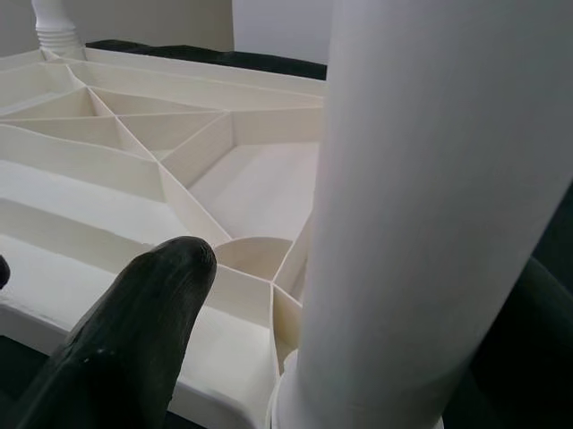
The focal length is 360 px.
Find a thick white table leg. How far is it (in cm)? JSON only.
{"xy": [403, 321], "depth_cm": 5.5}
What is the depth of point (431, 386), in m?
0.064
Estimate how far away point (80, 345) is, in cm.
5.7
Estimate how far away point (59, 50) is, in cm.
42.4
